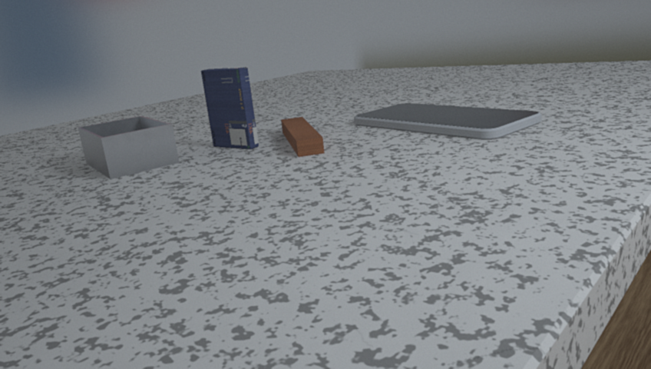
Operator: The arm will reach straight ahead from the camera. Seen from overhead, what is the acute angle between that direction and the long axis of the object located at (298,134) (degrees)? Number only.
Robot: 9
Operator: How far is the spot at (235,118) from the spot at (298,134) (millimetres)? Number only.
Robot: 59
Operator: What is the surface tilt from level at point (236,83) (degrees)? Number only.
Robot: 90
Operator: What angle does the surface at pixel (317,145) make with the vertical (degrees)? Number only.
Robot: 0
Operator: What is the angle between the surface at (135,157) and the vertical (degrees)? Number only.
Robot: 0
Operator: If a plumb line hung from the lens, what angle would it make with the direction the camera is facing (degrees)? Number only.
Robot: 73
